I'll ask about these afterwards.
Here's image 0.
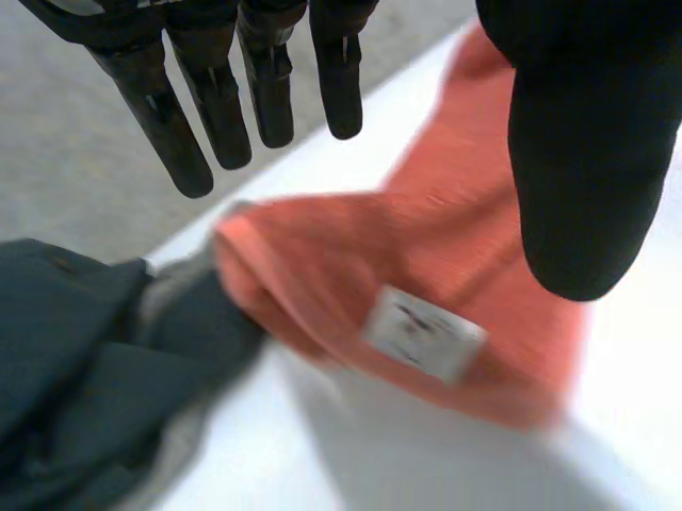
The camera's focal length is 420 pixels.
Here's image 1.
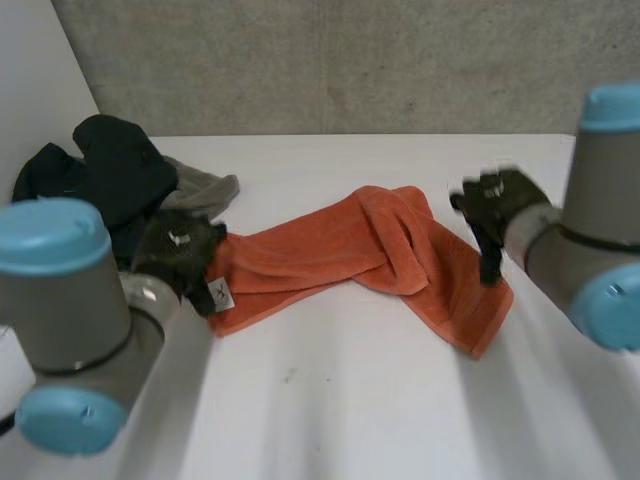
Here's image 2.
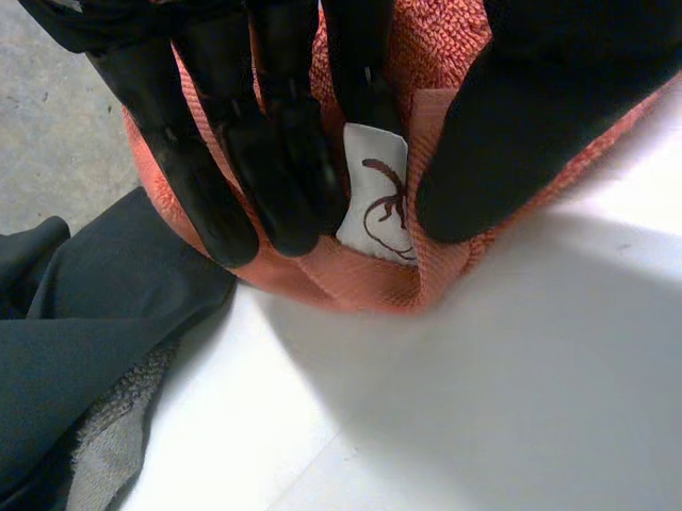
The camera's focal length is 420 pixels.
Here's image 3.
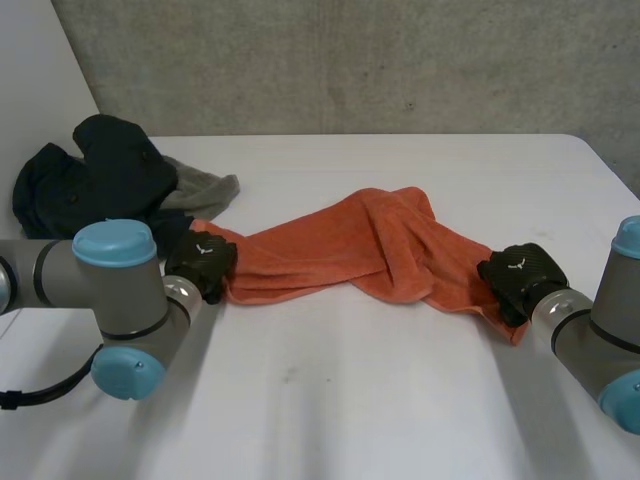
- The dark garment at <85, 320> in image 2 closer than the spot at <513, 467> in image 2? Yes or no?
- No
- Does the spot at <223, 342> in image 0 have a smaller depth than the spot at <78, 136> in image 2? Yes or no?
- Yes
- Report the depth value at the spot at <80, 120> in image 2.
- Around 50.9 cm
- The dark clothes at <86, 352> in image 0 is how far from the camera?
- Around 27.9 cm
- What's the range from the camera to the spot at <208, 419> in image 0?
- Around 26.5 cm
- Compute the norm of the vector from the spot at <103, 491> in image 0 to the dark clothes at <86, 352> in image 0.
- Around 9.0 cm
